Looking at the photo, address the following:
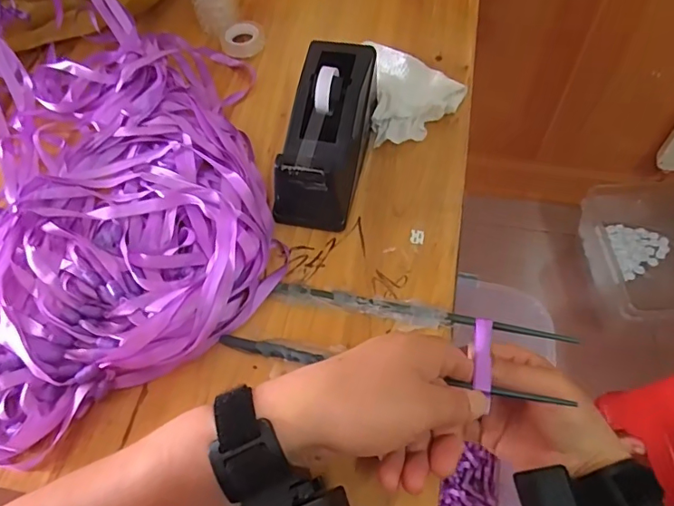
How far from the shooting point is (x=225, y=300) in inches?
13.97

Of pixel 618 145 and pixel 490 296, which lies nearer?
pixel 490 296

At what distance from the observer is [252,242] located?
372mm

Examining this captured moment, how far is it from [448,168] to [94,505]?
34.7 centimetres

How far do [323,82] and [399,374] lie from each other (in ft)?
0.768

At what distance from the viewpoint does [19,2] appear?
0.478 m

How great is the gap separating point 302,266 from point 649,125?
959mm

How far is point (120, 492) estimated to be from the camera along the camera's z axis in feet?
0.829

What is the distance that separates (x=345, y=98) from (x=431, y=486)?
0.282 meters

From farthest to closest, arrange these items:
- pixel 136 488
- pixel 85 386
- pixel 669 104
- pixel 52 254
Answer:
pixel 669 104 > pixel 52 254 > pixel 85 386 > pixel 136 488

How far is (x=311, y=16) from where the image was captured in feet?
1.807

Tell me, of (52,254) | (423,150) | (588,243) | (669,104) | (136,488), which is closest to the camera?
(136,488)

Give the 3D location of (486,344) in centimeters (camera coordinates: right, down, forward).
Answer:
(10.1, 6.2, 34.5)

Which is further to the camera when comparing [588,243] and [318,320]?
[588,243]

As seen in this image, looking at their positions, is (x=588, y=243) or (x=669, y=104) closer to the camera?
(x=669, y=104)

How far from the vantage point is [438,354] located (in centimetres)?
30.4

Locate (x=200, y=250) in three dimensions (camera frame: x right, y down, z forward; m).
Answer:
(-0.104, -0.002, 0.386)

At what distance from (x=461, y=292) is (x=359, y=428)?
0.673m

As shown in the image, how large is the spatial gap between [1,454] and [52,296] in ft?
0.345

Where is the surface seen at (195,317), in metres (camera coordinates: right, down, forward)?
(-0.097, 0.044, 0.347)

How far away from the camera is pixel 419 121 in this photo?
0.459m

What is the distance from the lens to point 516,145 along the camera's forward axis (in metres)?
1.150

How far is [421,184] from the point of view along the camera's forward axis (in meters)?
0.429
